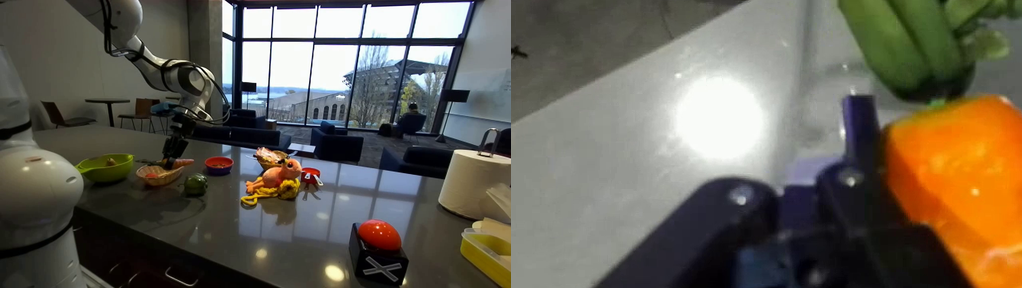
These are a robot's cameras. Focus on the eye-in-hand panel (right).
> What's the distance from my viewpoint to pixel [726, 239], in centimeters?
Roughly 10.9 centimeters
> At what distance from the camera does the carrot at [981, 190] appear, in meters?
Roughly 0.136 meters
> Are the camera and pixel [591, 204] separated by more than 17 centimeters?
Yes
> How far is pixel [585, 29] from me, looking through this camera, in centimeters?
Roughly 122.8 centimeters
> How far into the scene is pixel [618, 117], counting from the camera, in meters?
Roughly 0.359 meters
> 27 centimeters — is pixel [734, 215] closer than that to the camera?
Yes
